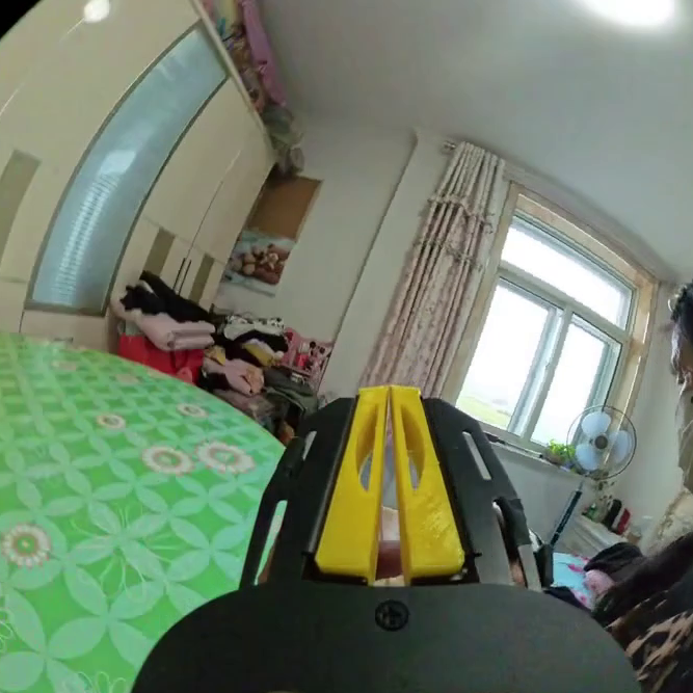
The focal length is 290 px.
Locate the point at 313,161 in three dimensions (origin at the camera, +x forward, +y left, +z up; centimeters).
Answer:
(250.2, 34.4, 175.5)

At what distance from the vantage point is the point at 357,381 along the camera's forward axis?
2227 mm

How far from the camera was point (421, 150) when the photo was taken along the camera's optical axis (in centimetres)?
235.5

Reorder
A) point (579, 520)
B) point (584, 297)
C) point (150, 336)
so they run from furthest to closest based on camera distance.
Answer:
point (584, 297), point (579, 520), point (150, 336)

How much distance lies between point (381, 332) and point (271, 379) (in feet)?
2.928

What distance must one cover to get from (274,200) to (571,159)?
2577 millimetres

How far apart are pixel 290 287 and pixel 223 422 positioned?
199.9cm

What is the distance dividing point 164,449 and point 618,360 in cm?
360.5

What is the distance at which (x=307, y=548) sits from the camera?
0.192 ft

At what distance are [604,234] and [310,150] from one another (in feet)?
9.788

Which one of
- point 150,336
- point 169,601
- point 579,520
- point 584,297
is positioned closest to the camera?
point 169,601

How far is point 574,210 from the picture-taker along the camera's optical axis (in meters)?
2.134

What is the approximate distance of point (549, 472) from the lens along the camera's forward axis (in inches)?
77.27

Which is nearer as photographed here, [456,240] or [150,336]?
[150,336]

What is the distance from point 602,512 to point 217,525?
3177 millimetres

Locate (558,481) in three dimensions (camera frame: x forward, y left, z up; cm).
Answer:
(192.8, -185.0, -113.0)

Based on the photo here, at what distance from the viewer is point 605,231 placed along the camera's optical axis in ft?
6.788

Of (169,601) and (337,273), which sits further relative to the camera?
(337,273)

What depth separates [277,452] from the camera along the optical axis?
55.2 centimetres

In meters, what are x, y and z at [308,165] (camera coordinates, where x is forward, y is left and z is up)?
(2.506, 0.390, 1.711)

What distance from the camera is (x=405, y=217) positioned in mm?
2327

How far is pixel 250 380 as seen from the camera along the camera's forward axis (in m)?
1.804

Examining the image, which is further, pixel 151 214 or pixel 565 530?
pixel 565 530
